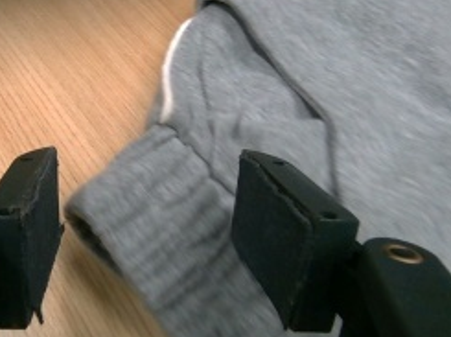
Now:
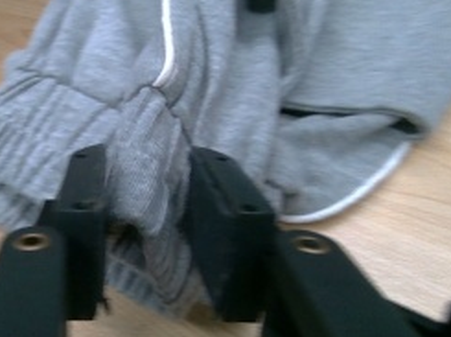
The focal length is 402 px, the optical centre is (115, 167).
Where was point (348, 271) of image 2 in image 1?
on the gripper
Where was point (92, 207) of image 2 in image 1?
on the gripper
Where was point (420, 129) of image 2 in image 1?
out of view
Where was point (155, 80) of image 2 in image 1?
moved
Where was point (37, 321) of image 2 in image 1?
on the gripper
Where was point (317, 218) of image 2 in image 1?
out of view
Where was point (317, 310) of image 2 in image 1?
on the gripper
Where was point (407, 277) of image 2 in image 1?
out of view
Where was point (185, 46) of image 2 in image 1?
moved
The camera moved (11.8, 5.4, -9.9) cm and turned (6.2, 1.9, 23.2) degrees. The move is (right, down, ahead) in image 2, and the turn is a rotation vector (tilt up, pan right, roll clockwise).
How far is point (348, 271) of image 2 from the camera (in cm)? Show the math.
Same point in image 1: it moves with the camera, so can't triangulate
Depth ≈ 6.3 cm
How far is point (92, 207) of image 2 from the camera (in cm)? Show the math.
Same point in image 1: it moves with the camera, so can't triangulate
Depth ≈ 7.6 cm
